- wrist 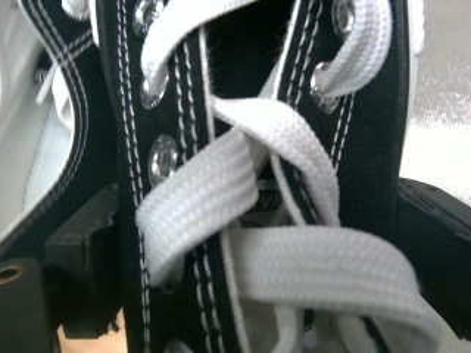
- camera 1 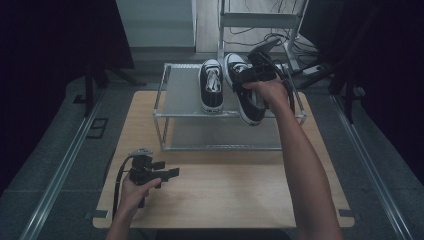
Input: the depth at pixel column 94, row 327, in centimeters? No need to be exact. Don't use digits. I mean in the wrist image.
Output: seven centimetres
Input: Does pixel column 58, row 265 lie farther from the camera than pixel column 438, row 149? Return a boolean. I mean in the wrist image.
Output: false
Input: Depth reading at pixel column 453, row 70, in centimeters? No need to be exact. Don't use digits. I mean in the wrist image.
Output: thirty-one centimetres
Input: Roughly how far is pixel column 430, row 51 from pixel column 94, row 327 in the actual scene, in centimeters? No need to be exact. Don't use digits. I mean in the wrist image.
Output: thirty-seven centimetres
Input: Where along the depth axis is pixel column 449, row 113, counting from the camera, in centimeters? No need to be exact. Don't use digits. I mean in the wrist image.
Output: thirty-one centimetres
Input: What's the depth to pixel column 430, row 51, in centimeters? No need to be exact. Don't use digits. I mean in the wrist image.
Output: thirty-two centimetres
